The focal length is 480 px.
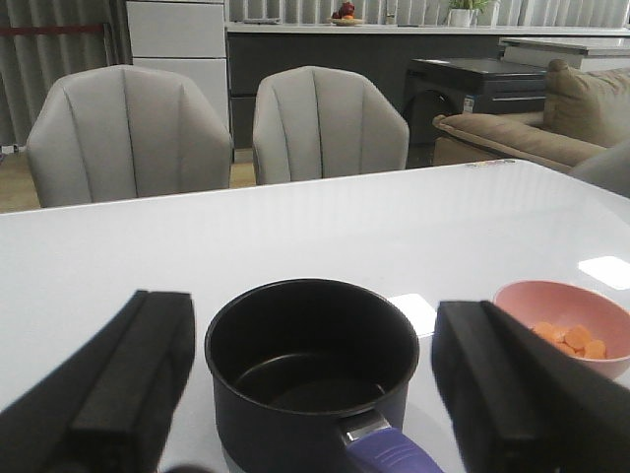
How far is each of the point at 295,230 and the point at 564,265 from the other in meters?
0.389

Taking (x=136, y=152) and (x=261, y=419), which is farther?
(x=136, y=152)

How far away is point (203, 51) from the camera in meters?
2.657

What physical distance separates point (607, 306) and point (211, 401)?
1.310 ft

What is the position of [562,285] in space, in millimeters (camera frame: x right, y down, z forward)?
(265, 76, 522)

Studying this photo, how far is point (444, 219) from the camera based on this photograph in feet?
2.655

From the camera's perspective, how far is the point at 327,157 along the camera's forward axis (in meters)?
1.398

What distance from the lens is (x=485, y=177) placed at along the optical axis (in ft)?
3.310

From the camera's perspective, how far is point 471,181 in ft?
3.238

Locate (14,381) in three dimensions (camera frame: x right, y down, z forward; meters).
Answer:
(-0.277, 0.153, 0.446)

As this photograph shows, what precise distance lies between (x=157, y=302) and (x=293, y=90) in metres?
1.284

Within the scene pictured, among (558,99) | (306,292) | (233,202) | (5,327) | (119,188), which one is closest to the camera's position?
(306,292)

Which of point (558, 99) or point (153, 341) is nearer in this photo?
point (153, 341)

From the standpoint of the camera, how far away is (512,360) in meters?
0.088

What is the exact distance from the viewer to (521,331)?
90 millimetres

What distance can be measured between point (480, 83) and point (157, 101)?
121.6cm

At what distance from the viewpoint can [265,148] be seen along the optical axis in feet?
4.048

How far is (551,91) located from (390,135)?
0.811 meters

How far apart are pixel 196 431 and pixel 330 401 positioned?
11.6 centimetres

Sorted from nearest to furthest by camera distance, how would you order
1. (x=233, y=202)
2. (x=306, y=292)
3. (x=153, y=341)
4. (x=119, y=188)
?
(x=153, y=341)
(x=306, y=292)
(x=233, y=202)
(x=119, y=188)

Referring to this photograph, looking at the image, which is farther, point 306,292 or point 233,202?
point 233,202

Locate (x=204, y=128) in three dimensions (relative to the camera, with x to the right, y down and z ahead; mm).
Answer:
(-280, -216, 1215)

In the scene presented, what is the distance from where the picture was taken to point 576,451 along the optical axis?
2.80 inches
